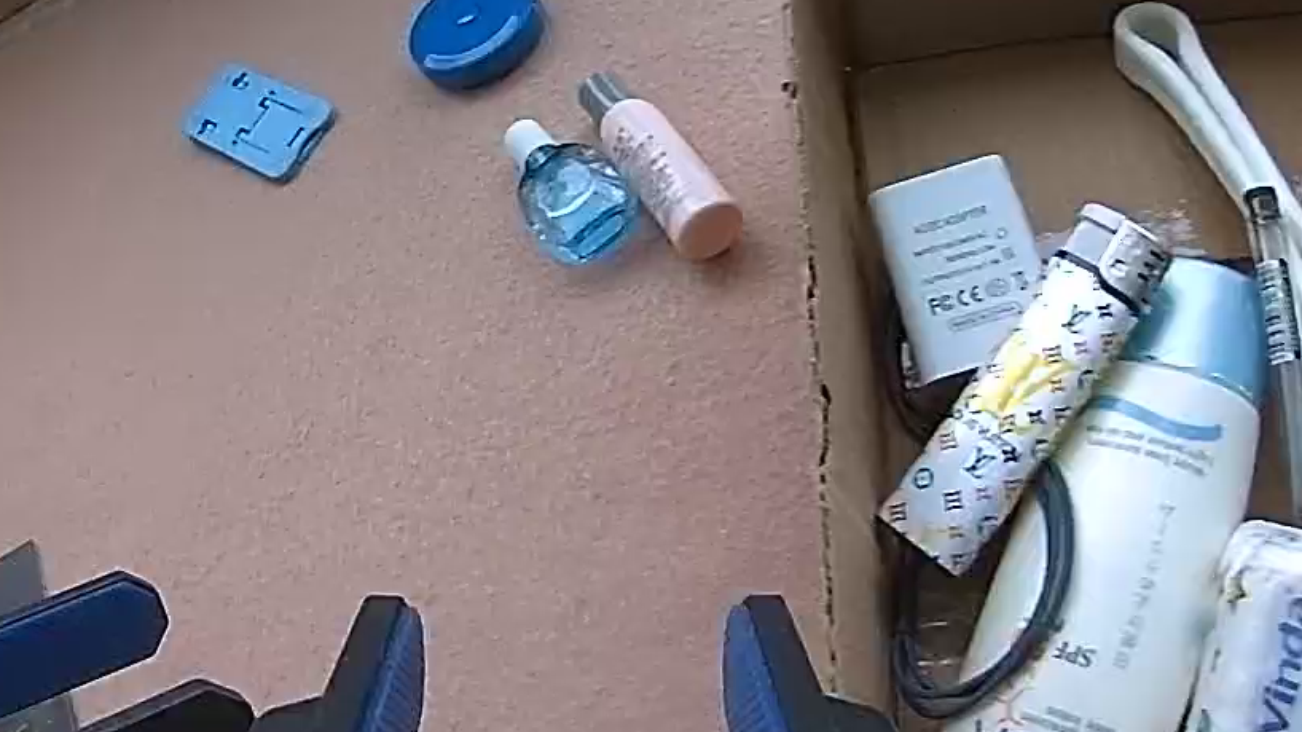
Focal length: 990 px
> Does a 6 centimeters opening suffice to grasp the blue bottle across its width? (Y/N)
Y.
